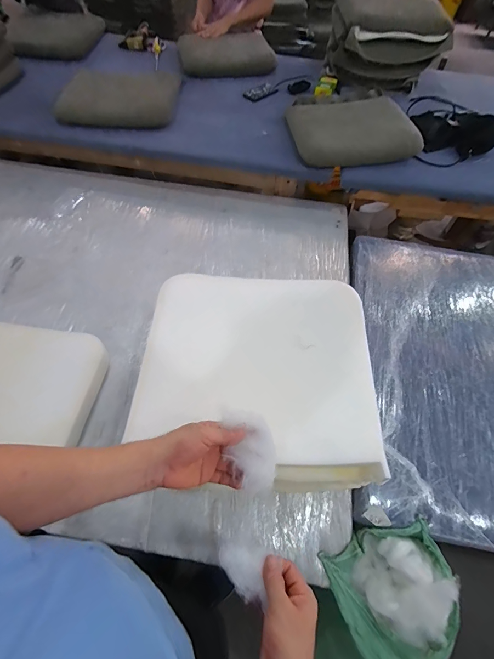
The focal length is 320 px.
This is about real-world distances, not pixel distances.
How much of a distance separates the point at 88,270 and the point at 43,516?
0.858m

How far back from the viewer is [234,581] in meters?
0.432

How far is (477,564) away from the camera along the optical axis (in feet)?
4.355

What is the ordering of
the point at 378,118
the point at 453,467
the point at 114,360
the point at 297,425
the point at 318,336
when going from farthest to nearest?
the point at 378,118 > the point at 114,360 > the point at 453,467 > the point at 318,336 > the point at 297,425

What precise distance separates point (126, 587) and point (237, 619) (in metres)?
0.968

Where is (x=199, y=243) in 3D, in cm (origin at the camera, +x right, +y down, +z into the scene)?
(-16.8, -30.2, 111.1)

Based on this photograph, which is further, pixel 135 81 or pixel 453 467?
pixel 135 81

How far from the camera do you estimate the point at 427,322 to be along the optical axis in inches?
37.95

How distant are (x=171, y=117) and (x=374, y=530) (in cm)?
149.8

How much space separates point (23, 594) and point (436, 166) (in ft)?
4.865

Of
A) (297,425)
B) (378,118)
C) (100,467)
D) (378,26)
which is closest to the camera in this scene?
(100,467)

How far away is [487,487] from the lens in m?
0.725

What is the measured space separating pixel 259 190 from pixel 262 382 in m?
0.882

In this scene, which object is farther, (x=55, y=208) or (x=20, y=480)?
(x=55, y=208)

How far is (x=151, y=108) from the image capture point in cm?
123.1

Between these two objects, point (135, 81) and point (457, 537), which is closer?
point (457, 537)

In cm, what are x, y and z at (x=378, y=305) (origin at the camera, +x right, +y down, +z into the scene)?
(40.7, -7.4, 98.7)

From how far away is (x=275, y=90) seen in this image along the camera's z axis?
1.404m

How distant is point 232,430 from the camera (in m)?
0.476

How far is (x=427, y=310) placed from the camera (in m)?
0.983

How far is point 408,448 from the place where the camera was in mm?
760

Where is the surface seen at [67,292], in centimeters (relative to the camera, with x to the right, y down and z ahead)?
(-56.8, -11.7, 99.9)

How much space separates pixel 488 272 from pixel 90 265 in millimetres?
1343
